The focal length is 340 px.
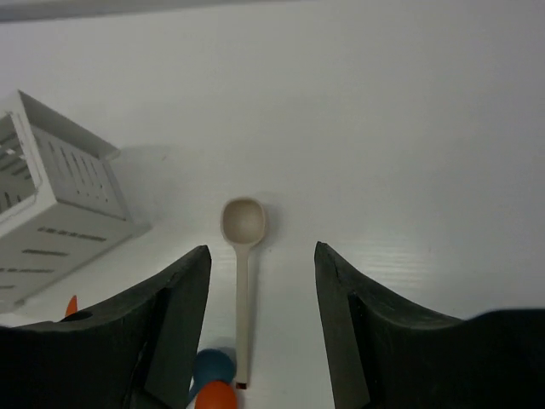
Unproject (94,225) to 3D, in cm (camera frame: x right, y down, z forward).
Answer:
(-15.6, 1.6, 29.2)

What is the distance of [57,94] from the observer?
0.418 metres

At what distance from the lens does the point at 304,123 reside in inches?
13.82

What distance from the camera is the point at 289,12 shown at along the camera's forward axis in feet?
1.251

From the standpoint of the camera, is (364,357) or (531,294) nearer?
(364,357)

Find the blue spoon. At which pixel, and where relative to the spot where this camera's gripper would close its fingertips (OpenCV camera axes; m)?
(214,367), offset (-0.049, 0.126, 0.154)

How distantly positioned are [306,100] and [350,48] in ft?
0.246

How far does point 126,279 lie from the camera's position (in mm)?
352

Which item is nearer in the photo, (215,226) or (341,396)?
(341,396)

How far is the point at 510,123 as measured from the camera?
31.4 cm

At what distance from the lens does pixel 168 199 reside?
0.362 metres

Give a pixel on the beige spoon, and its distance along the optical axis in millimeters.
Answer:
(244, 298), 322 millimeters

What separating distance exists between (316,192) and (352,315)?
0.264 metres

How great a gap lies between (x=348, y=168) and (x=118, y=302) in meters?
0.280

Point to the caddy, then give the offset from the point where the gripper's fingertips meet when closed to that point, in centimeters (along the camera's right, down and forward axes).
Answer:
(60,205), offset (-14.8, -2.0, 8.9)

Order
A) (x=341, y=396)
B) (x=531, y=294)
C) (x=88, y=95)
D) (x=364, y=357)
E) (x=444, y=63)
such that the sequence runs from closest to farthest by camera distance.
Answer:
(x=364, y=357) → (x=341, y=396) → (x=531, y=294) → (x=444, y=63) → (x=88, y=95)

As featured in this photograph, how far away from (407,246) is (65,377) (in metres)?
0.301

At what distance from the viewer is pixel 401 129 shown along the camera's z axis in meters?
0.331

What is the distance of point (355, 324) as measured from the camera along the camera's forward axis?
0.234 ft

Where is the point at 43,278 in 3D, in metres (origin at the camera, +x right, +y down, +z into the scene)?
(-0.234, 0.072, 0.339)
